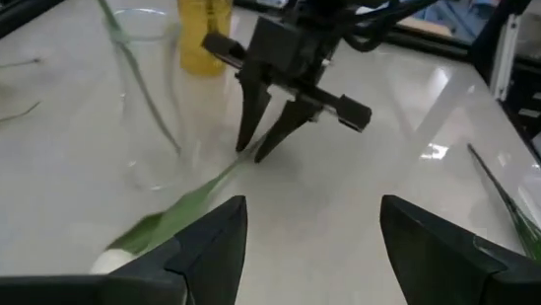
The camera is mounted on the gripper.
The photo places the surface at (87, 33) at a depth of 0.438 metres.
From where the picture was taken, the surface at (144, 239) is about 0.253 metres away.
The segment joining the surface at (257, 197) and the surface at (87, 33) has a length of 0.338 metres.
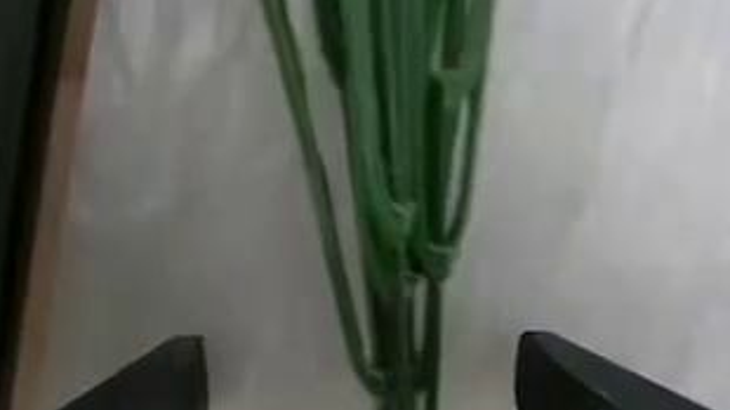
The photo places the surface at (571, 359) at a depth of 0.096 metres.
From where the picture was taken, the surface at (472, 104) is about 0.102 metres away.
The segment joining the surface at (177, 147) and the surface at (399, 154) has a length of 0.029 metres.
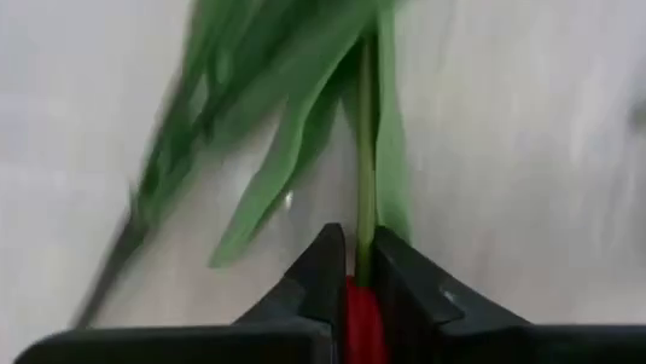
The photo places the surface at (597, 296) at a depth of 0.100 metres.
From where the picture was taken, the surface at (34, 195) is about 0.110 metres away.
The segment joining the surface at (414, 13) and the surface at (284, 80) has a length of 0.038 metres.
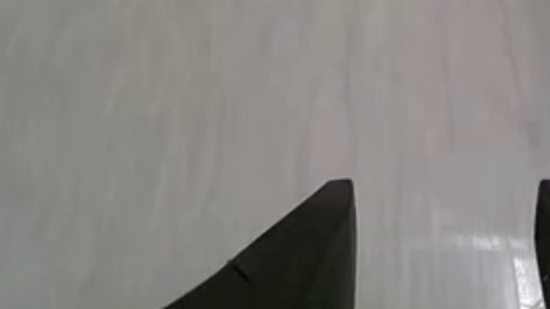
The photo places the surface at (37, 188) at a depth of 0.191 metres.
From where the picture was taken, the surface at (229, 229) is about 0.182 metres away.
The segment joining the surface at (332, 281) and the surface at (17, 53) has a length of 0.158 metres.
